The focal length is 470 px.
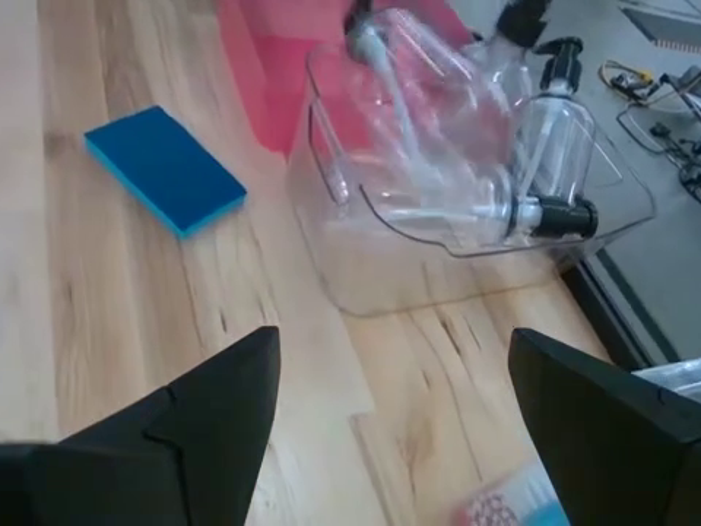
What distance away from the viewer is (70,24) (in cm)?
40.9

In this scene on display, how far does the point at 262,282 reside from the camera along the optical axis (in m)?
0.330

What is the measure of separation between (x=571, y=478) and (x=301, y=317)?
10.00 inches

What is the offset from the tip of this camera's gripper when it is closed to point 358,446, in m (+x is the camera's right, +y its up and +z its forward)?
(-0.006, -0.094, 0.182)

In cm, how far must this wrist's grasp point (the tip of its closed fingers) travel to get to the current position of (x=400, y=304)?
25.2

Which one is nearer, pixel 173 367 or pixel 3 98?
pixel 173 367

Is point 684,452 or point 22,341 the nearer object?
point 684,452

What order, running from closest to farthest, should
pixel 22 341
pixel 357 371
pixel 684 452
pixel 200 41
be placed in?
pixel 684 452, pixel 22 341, pixel 357 371, pixel 200 41

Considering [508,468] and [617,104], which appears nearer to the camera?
[508,468]

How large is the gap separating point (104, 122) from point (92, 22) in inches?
5.05

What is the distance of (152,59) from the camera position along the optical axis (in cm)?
41.8

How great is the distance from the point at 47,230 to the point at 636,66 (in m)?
3.929

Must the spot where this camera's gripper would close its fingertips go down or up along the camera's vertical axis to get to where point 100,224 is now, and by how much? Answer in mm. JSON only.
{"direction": "up", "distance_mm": 45}

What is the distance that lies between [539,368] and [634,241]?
7.966 feet

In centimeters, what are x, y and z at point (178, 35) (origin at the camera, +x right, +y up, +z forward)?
(-16.4, 21.6, 44.9)

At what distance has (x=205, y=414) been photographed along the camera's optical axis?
0.066 m

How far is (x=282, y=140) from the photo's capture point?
0.390m

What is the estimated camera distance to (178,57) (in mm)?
431

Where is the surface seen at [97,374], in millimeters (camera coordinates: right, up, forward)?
(-142, -62, 262)

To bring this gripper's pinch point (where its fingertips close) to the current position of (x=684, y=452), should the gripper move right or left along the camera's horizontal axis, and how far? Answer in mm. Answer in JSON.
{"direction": "right", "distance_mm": 31}

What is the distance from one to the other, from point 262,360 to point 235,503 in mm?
25

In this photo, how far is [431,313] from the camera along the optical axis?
36.9 centimetres

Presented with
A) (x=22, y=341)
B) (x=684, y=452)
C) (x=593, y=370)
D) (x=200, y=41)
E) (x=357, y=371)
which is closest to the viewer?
(x=684, y=452)

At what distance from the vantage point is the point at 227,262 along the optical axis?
1.081 feet

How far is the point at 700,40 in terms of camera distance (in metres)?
3.758

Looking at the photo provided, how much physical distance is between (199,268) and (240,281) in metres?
0.029

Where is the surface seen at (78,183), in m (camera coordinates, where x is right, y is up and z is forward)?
(-0.188, 0.055, 0.324)
